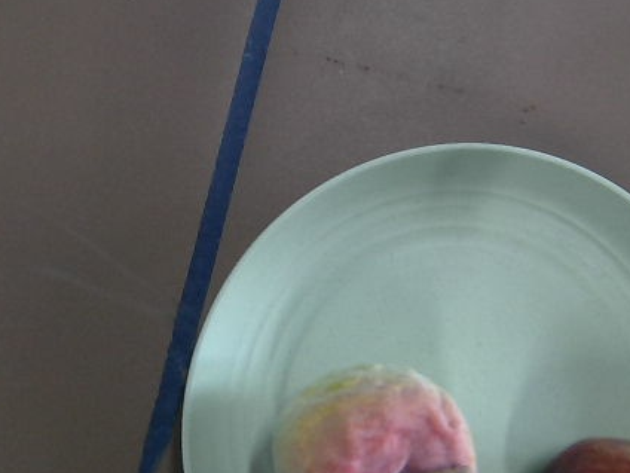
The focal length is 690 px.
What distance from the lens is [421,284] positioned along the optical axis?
0.29 metres

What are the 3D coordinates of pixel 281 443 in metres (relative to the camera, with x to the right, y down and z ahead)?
(-0.013, 0.078, 0.258)

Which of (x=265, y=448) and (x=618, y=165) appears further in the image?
(x=618, y=165)

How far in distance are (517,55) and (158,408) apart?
8.75 inches

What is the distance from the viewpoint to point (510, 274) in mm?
293

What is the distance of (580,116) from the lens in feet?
1.02

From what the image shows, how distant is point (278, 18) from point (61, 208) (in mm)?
127

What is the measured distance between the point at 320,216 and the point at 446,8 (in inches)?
4.61

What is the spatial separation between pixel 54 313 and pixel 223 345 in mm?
78

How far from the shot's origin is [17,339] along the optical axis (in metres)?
0.29

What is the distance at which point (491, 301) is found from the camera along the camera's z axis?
0.960 feet

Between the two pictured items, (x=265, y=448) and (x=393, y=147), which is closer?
(x=265, y=448)

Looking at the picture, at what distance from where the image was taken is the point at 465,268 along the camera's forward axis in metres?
0.29

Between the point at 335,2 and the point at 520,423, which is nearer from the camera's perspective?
the point at 520,423

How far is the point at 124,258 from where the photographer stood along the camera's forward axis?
0.29 metres

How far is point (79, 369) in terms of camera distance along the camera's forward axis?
0.29 m

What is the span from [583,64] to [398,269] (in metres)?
0.13

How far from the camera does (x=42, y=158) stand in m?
0.30

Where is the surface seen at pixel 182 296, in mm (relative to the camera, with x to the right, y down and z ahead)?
(-57, 26, 295)

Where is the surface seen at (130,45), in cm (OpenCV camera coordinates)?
(-8.1, -8.4, 30.3)

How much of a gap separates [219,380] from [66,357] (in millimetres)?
70
